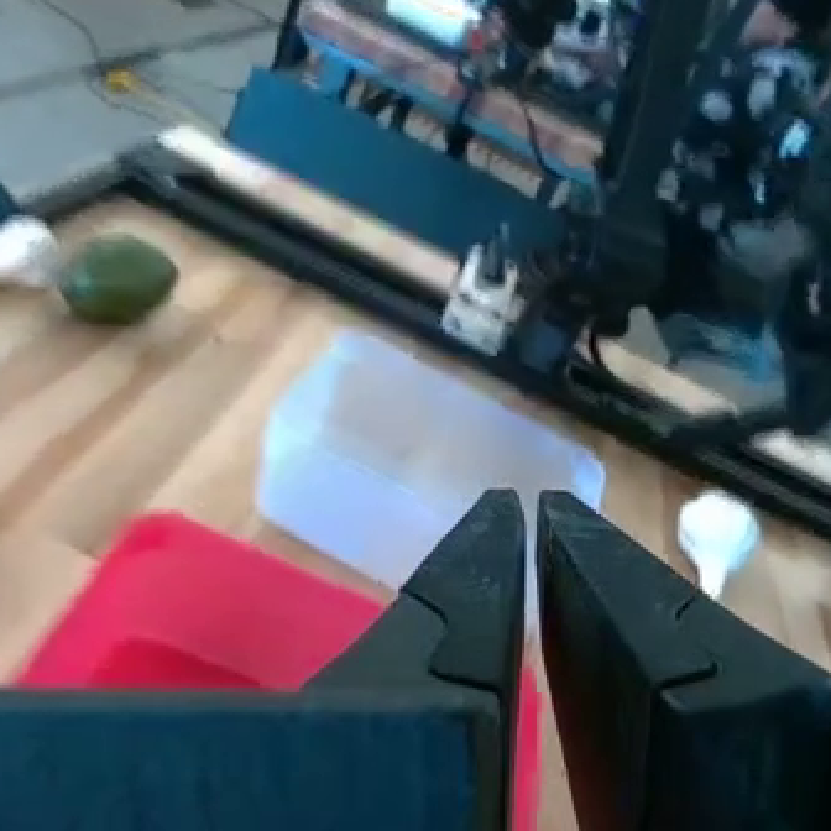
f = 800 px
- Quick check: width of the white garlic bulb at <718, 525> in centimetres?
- around 5.3 cm
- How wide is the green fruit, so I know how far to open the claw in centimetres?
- around 6.4 cm
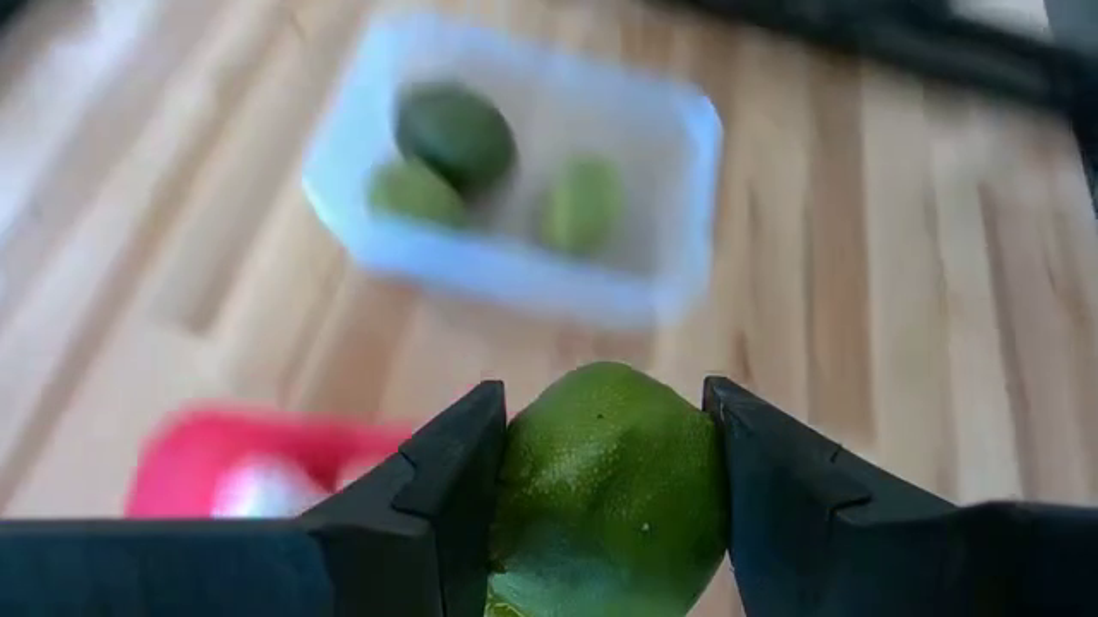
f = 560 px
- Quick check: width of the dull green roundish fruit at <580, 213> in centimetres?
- around 4.2 cm
